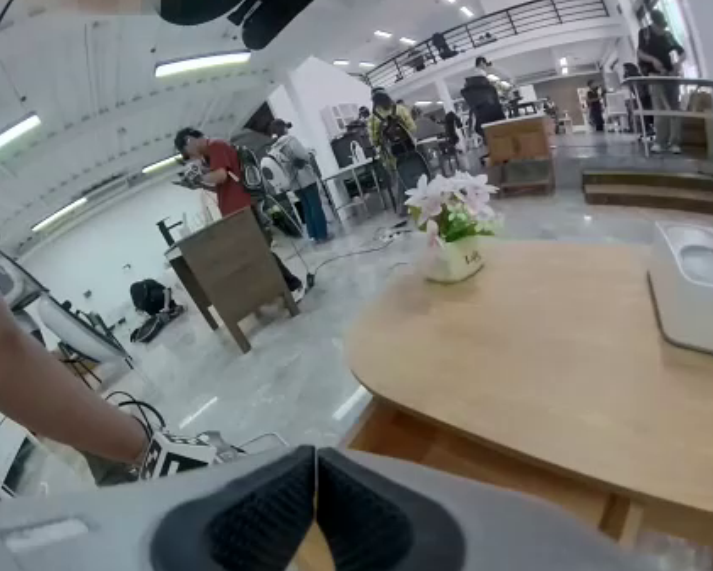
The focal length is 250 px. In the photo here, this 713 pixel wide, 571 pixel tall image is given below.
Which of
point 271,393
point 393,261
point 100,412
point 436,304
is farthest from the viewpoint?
point 393,261

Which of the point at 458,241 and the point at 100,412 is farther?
the point at 458,241

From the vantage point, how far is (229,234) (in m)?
1.341

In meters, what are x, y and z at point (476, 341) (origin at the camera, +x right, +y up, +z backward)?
(0.165, -0.072, -0.337)

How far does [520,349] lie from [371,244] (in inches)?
92.26

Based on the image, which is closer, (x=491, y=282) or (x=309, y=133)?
(x=491, y=282)

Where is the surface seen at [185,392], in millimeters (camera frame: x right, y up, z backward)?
(-1059, -656, -1280)

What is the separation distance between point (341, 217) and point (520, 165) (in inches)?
104.31

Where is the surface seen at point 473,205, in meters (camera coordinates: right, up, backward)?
(0.196, 0.134, -0.421)

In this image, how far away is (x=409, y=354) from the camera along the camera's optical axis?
0.353 metres

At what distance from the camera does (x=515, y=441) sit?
0.653 feet

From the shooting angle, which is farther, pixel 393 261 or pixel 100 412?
pixel 393 261

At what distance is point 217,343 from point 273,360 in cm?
75.5

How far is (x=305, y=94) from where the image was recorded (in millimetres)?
4046

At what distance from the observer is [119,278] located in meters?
3.704

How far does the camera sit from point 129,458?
197 mm

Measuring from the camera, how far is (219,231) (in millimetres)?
1296

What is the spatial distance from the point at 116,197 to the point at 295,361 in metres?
5.366

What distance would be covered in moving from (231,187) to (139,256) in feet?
13.182

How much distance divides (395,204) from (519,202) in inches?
66.38

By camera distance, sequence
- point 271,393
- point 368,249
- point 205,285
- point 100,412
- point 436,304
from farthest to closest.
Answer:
point 368,249 > point 205,285 > point 271,393 > point 436,304 > point 100,412

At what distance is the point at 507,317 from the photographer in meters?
0.360

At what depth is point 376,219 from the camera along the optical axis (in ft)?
11.607
